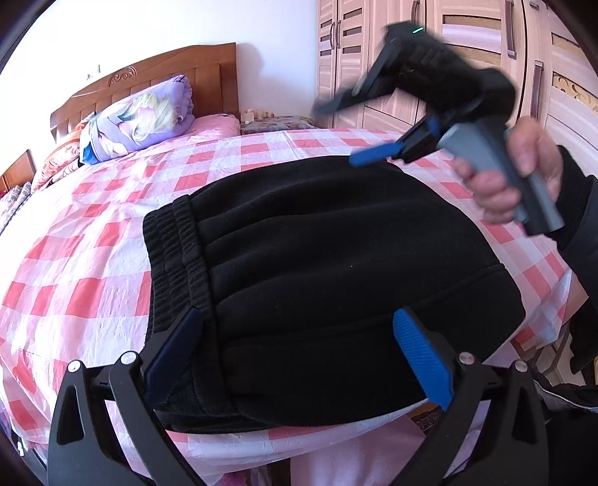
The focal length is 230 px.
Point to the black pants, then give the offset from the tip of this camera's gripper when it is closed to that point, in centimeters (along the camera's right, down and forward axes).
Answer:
(329, 269), offset (1.8, -2.1, -0.2)

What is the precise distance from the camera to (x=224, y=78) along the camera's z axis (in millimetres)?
1256

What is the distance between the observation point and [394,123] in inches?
31.94

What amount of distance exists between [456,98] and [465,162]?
2.12 inches

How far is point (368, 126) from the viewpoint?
101.6 cm

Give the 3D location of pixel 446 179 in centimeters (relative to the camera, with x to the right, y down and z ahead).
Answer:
(29.2, -13.1, 37.2)

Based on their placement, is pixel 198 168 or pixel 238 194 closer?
pixel 238 194

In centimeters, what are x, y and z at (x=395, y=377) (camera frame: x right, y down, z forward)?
(4.7, 6.4, 9.1)

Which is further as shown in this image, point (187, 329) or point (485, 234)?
point (485, 234)

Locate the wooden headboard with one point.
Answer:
(157, 78)

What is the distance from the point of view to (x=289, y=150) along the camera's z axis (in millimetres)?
430

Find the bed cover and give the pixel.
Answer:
(93, 269)

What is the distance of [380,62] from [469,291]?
14.8 cm

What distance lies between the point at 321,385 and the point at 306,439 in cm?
7.0

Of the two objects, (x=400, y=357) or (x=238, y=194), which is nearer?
(x=400, y=357)

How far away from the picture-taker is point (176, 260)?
136 millimetres

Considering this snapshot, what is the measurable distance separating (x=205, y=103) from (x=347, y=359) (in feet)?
5.70

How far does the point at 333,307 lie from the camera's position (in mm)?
108

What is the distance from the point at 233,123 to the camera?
47.77 inches

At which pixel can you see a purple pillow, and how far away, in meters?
(142, 116), 0.822 meters

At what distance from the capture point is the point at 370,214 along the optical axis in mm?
166
